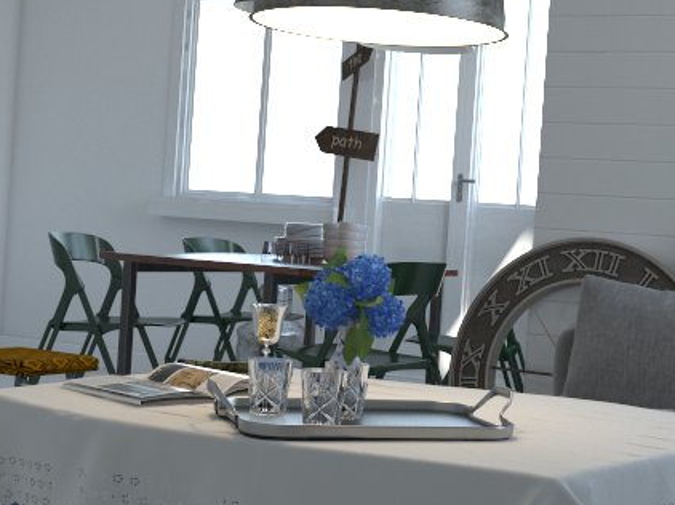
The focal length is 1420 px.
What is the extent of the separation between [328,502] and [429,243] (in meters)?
6.24

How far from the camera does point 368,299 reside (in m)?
3.21

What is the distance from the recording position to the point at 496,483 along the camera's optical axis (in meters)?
2.53

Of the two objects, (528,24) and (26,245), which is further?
(26,245)

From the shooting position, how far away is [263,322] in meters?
3.54

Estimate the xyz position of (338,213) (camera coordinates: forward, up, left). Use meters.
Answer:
(8.88, 0.24, -0.01)

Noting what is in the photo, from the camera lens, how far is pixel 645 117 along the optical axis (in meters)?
5.65

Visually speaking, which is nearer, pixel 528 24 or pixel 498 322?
pixel 498 322

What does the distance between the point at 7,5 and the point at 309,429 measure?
27.4ft

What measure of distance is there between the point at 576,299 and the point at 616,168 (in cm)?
56

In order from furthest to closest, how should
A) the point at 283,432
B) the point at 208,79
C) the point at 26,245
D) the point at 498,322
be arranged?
the point at 26,245
the point at 208,79
the point at 498,322
the point at 283,432

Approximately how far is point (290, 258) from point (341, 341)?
3287 cm

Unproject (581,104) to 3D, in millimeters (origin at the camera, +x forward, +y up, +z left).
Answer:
(5795, 611, -1007)

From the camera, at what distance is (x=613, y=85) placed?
18.8 feet

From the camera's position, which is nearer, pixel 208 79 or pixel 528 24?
pixel 528 24

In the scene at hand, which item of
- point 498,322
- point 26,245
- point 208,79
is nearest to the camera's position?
point 498,322

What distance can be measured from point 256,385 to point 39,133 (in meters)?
7.85

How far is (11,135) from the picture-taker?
1062 centimetres

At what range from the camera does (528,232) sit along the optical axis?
8.51 m

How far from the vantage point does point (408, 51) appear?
819 centimetres

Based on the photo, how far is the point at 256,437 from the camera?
2.75 m

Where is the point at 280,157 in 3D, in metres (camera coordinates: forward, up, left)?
(9.47, 0.63, 0.37)

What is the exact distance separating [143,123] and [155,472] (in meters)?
7.34
